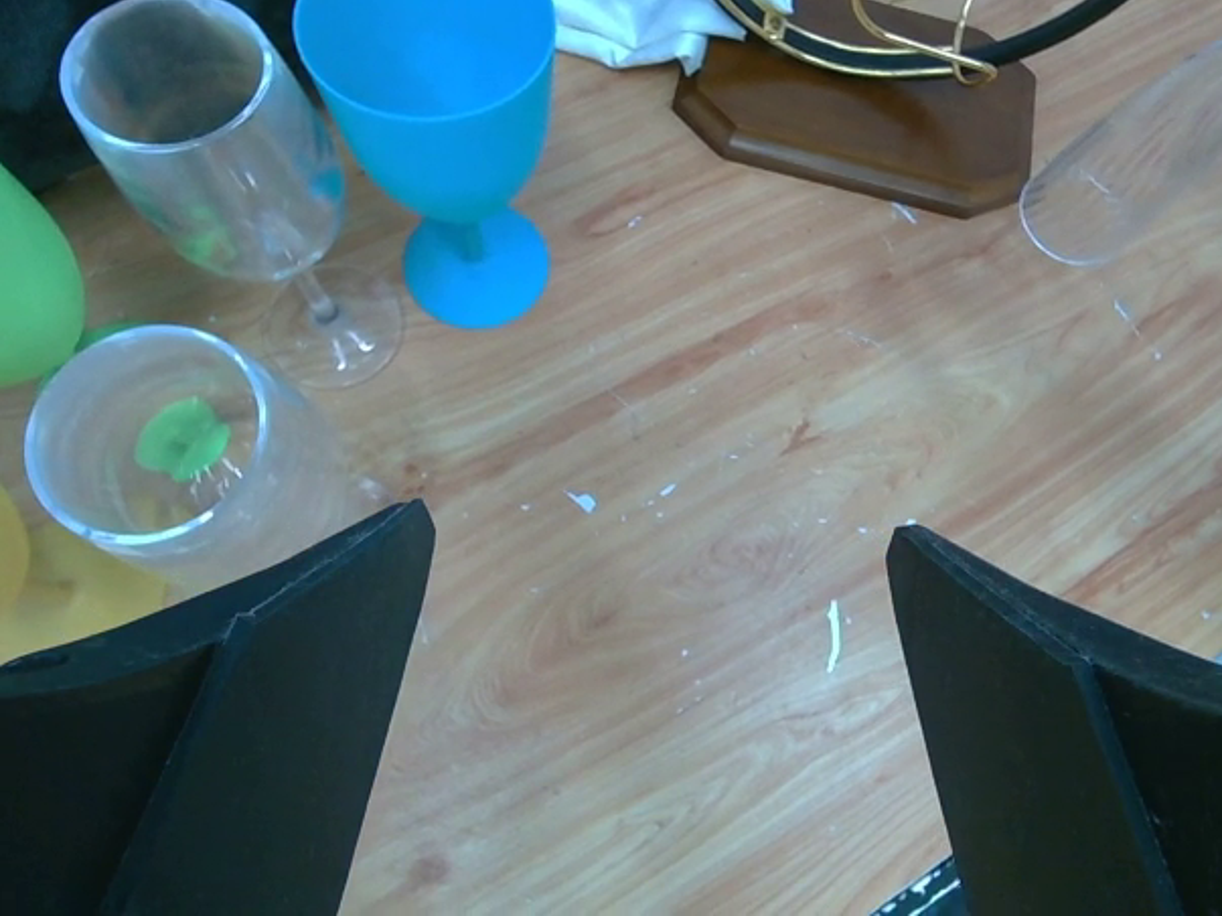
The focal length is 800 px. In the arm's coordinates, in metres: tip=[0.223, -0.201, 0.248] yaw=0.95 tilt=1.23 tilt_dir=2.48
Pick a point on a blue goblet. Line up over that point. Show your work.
Blue goblet: at (426, 39)
Going straight down, the gripper lands at: (603, 648)
Offset right in the image: about -0.087 m
Offset up in the image: about 0.216 m
Image right, in the arm's axes = (cos(yaw), sin(yaw)) = (cos(0.95), sin(0.95)) = (0.582, 0.813)
Image up, in the arm's axes = (-sin(yaw), cos(yaw)) = (-0.813, 0.582)
Move = offset right * image right + offset up * image up = -0.087 * (0.582, 0.813) + 0.216 * (-0.813, 0.582) = (-0.226, 0.055) m
Target = tip + move = (0.223, -0.201) + (-0.226, 0.055) = (-0.003, -0.146) m
Distance to move = sqrt((-0.226)^2 + 0.055^2) = 0.233 m
Already lined up (within 0.02 m)? 0.233 >= 0.02, so no
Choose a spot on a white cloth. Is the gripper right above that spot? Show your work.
White cloth: at (637, 15)
Going straight down, the gripper lands at: (603, 648)
Offset right in the image: about -0.001 m
Offset up in the image: about 0.352 m
Image right, in the arm's axes = (cos(yaw), sin(yaw)) = (cos(0.95), sin(0.95)) = (0.582, 0.813)
Image up, in the arm's axes = (-sin(yaw), cos(yaw)) = (-0.813, 0.582)
Move = offset right * image right + offset up * image up = -0.001 * (0.582, 0.813) + 0.352 * (-0.813, 0.582) = (-0.287, 0.204) m
Target = tip + move = (0.223, -0.201) + (-0.287, 0.204) = (-0.064, 0.003) m
Distance to move = sqrt((-0.287)^2 + 0.204^2) = 0.352 m
Lined up (within 0.02 m)? 0.352 >= 0.02, so no
